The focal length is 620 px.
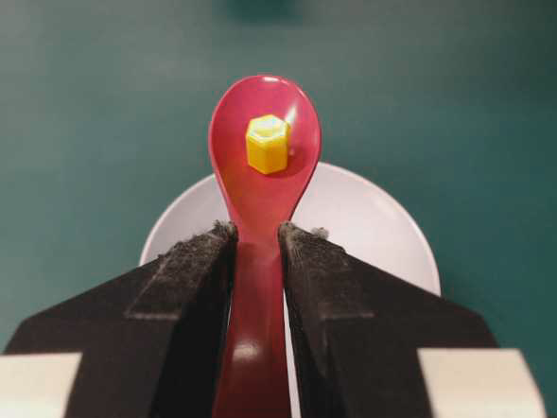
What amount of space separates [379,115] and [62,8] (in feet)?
0.956

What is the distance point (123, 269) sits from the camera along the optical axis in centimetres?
38.7

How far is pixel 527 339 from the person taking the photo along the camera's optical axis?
0.369m

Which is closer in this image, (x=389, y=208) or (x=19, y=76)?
(x=389, y=208)

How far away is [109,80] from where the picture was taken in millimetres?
486

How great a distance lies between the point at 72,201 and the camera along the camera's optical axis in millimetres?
417

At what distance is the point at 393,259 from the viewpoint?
13.82 inches

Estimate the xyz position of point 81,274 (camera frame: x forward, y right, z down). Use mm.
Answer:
(384, -124, 41)

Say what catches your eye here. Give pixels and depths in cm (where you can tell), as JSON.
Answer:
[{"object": "block", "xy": [269, 143]}, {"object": "spoon", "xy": [261, 187]}, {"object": "bowl", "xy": [376, 225], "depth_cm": 35.6}]

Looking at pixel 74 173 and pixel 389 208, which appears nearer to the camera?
pixel 389 208

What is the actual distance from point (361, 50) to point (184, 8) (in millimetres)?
159

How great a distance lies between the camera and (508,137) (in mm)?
466

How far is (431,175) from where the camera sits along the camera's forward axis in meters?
0.442

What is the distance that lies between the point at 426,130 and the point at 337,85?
3.13 inches

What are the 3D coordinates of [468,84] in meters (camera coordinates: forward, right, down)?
(0.498, 0.153, -0.100)

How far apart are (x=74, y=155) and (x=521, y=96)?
34.7cm

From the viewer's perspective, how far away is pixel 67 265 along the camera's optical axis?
0.388 metres

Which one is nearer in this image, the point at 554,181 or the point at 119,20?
the point at 554,181
